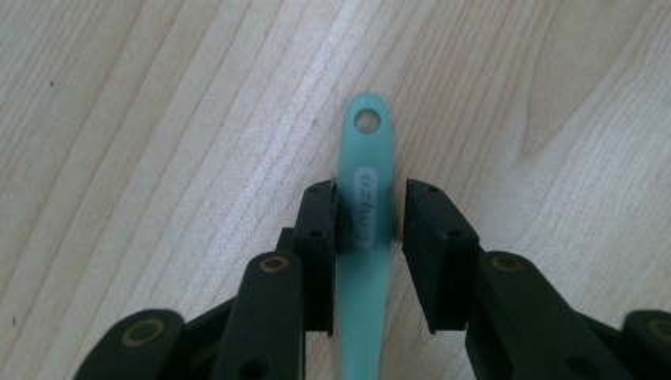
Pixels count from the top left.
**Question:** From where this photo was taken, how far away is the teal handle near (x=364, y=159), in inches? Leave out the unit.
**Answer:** 4.1

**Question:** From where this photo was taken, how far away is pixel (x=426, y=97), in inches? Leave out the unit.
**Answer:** 4.3

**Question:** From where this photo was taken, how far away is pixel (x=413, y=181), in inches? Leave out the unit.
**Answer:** 3.8

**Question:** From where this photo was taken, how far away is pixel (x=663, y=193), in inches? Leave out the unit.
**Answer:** 4.4

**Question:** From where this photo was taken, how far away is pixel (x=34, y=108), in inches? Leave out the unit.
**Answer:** 4.3

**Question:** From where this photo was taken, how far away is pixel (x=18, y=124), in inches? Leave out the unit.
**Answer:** 4.4

